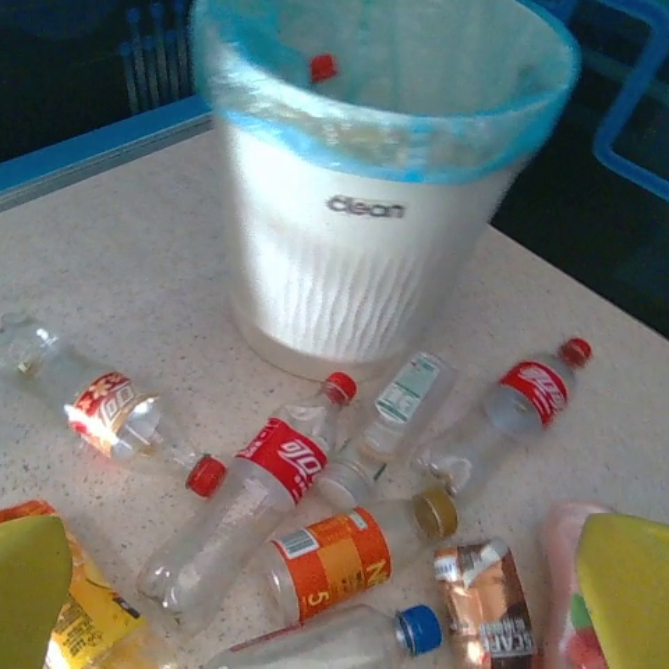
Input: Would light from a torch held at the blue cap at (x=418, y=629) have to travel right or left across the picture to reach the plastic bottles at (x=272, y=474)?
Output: left
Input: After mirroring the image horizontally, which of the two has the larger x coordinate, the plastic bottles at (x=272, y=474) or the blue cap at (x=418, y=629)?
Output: the plastic bottles
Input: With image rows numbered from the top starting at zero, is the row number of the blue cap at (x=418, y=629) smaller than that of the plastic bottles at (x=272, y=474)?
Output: no
